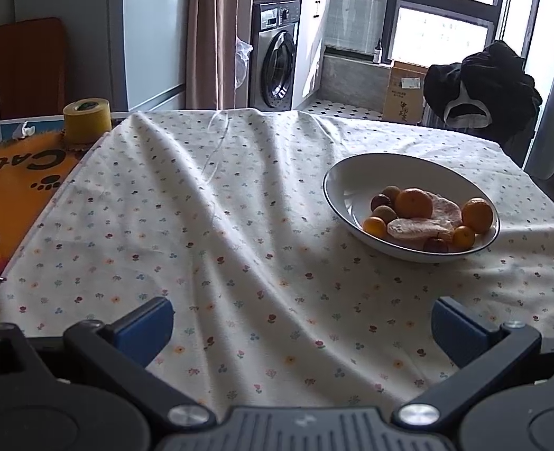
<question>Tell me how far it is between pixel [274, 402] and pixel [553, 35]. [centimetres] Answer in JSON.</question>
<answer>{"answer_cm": 193.2}</answer>
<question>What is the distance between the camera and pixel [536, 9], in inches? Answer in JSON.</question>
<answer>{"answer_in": 58.5}</answer>
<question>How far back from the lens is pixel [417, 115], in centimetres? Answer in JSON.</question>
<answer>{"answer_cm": 246.6}</answer>
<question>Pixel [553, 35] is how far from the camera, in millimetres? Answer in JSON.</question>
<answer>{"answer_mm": 1322}</answer>
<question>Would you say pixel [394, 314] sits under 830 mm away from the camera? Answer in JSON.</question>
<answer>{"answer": true}</answer>
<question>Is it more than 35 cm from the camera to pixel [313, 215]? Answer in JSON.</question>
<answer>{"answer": true}</answer>
